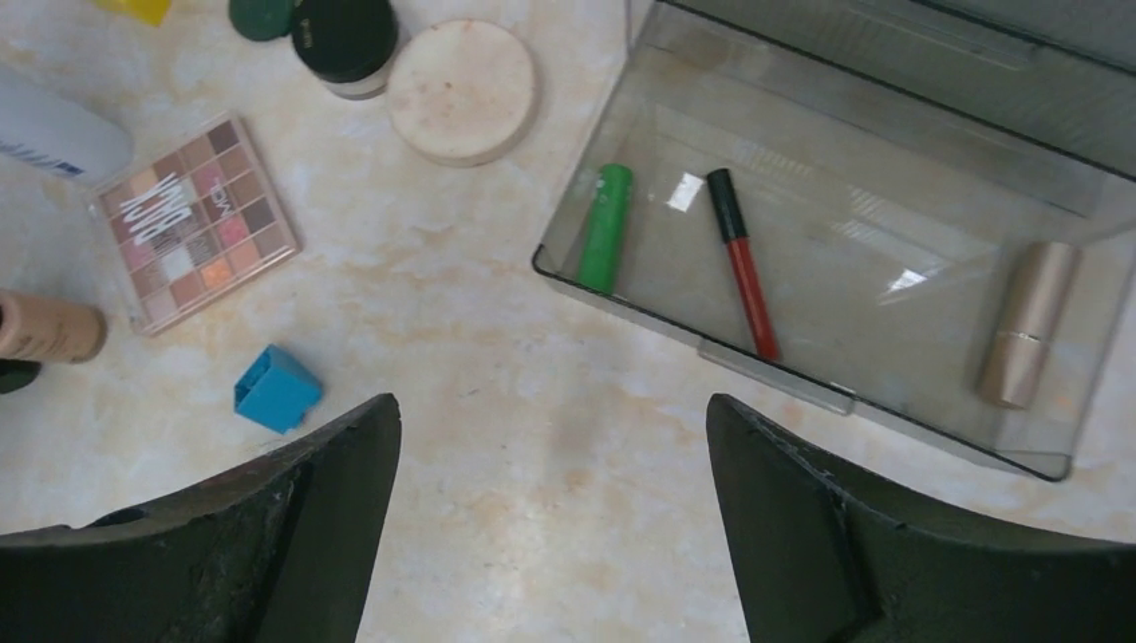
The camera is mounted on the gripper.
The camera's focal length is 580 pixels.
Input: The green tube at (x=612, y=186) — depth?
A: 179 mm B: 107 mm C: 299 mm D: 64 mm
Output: C
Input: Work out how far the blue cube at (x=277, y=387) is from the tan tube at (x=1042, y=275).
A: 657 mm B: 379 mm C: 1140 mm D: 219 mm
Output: B
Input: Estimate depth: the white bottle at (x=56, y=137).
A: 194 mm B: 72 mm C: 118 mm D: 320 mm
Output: D
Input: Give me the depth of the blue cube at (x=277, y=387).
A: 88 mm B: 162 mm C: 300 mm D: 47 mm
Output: C
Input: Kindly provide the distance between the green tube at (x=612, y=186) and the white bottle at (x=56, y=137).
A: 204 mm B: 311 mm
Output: B
